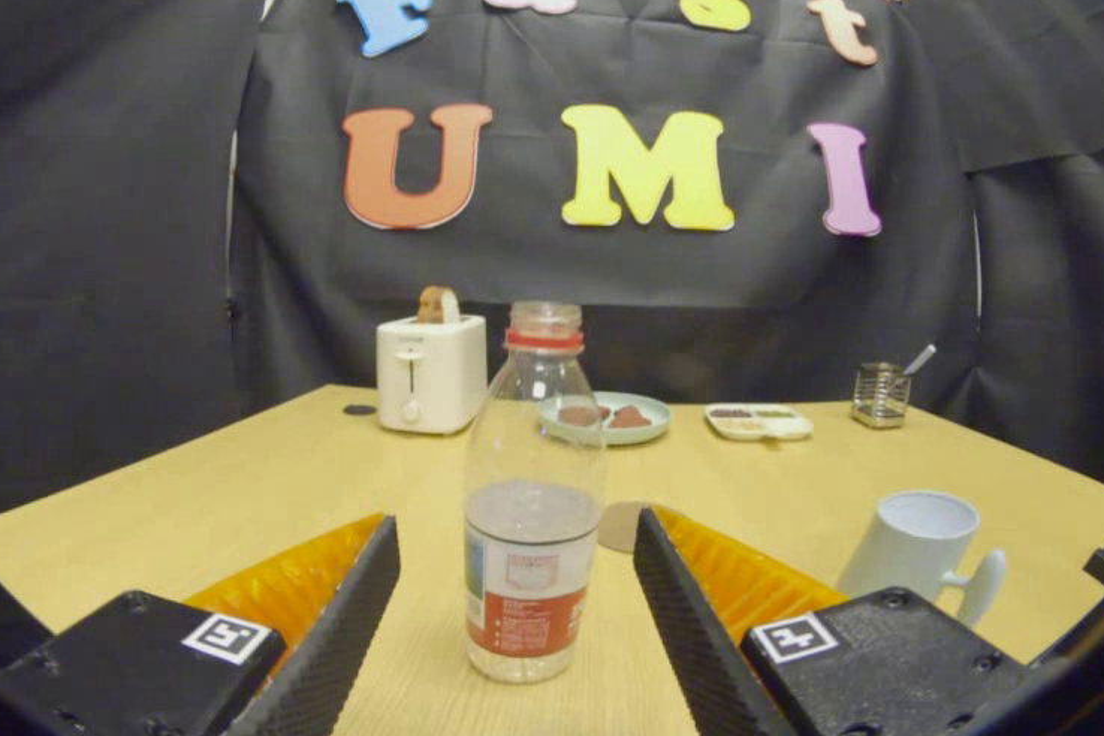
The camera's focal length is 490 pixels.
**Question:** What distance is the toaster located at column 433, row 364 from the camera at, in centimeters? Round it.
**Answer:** 64 centimeters

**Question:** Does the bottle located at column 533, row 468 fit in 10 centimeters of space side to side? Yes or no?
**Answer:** yes

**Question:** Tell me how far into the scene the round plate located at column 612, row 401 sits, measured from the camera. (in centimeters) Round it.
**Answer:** 80 centimeters

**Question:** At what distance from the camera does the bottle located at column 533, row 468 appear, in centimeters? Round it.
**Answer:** 18 centimeters

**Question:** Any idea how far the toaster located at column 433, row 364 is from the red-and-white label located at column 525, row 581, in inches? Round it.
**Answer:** 19 inches

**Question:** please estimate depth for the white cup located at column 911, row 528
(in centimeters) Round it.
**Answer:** 20 centimeters

